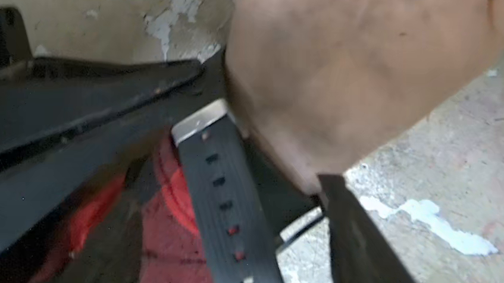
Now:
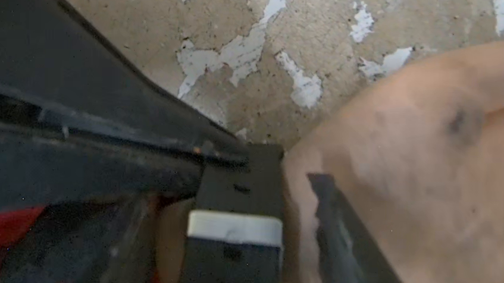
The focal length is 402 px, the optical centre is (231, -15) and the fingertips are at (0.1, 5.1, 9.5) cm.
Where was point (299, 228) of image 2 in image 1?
[245, 90]
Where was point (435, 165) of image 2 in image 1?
out of view
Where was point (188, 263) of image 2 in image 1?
[183, 158]
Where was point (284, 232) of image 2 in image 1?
[230, 101]
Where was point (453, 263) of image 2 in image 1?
[361, 38]
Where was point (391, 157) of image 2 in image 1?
[271, 10]
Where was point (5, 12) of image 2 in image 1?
out of view
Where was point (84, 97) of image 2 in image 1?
[61, 115]
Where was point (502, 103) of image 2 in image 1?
out of view
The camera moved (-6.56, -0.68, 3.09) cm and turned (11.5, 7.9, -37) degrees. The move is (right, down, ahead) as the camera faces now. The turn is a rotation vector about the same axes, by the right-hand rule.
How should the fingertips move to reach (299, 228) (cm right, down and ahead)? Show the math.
Same point in image 1: (245, 90)
Lens distortion: small
Without the rotation = (245, 90) rotated by (-11.5, -7.9, 37) degrees = (93, 147)
Parallax in x = 93 - 299 = -206 px
Pixels from centre = 93 - 231 = -138 px
Depth = (focal length · move right - pixels from centre · move ahead) / parallax = (402 · (-6.56) - (-138) · 3.09) / (-206) = (-2637.12 - (-426.42)) / (-206) = -2210.7 / (-206) = 10.7 cm
Right of the camera ≈ 1.8 cm
Down from the camera ≈ 6.1 cm
Offset = (right, down, depth) - fingertips = (1.8, 6.1, 10.7) - (0.1, 5.1, 9.5) = (1.7, 1.0, 1.2) cm
If I closed now, would that point be between the fingertips? maybe
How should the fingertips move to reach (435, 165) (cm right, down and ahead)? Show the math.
Same point in image 1: out of view, so can't triangulate
Depth ≈ 10.2 cm
Right of the camera ≈ 5.2 cm
Down from the camera ≈ 4.3 cm
Offset = (right, down, depth) - fingertips = (5.2, 4.3, 10.2) - (0.1, 5.1, 9.5) = (5.1, -0.8, 0.7) cm
If I closed now, would that point be between the fingertips? no
